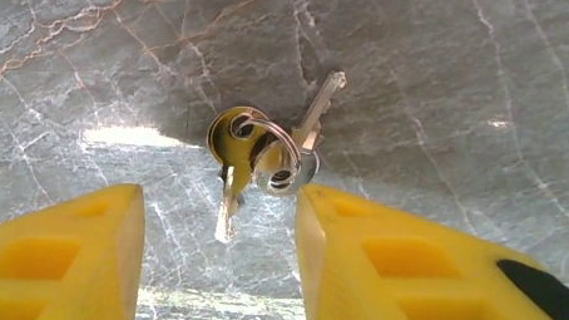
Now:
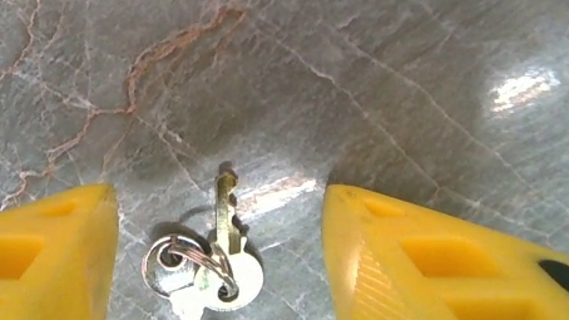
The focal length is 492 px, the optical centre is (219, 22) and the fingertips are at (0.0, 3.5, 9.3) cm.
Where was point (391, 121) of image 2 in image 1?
[518, 86]
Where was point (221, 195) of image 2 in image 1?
[321, 91]
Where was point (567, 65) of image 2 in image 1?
out of view
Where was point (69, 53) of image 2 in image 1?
out of view
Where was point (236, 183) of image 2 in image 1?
[342, 87]
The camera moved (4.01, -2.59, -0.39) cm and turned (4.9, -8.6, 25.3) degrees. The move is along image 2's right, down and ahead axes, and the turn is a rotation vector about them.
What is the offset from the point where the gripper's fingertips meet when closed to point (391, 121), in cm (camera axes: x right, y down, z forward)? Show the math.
In image 1: (518, 86)
Lens distortion: small
Without the rotation = (518, 86) rotated by (-4.9, 8.6, -25.3) degrees = (638, -30)
Parallax in x = 638 - 391 = 247 px
Pixels from centre = 638 - 219 = 419 px
Depth = (focal length * move right - pixels from centre * move ahead) / parallax = (492 * 4.01 - 419 * (-0.39)) / 247 = (1972.92 - (-163.41)) / 247 = 2136.33 / 247 = 8.6 cm
Right of the camera = (x - centre x) * depth / focal length = (391 - 219) * 8.6 / 492 = 3.0 cm
Down from the camera = (y - centre y) * depth / focal length = (121 - 22) * 8.6 / 492 = 1.7 cm
Offset = (right, down, depth) - fingertips = (3.0, 1.7, 8.6) - (0.0, 3.5, 9.3) = (3.0, -1.8, -0.7) cm
If I closed now, would that point be between the fingertips? no
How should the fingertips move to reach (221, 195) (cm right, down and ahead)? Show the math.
In image 1: (321, 91)
Lens distortion: small
Without the rotation = (321, 91) rotated by (-4.9, 8.6, -25.3) degrees = (431, 67)
Parallax in x = 431 - 221 = 210 px
Pixels from centre = 431 - 219 = 212 px
Depth = (focal length * move right - pixels from centre * move ahead) / parallax = (492 * 4.01 - 212 * (-0.39)) / 210 = (1972.92 - (-82.68)) / 210 = 2055.6 / 210 = 9.8 cm
Right of the camera = (x - centre x) * depth / focal length = (221 - 219) * 9.8 / 492 = 0.0 cm
Down from the camera = (y - centre y) * depth / focal length = (195 - 22) * 9.8 / 492 = 3.4 cm
Offset = (right, down, depth) - fingertips = (0.0, 3.4, 9.8) - (0.0, 3.5, 9.3) = (0.0, -0.1, 0.5) cm
If I closed now, would that point be between the fingertips? yes
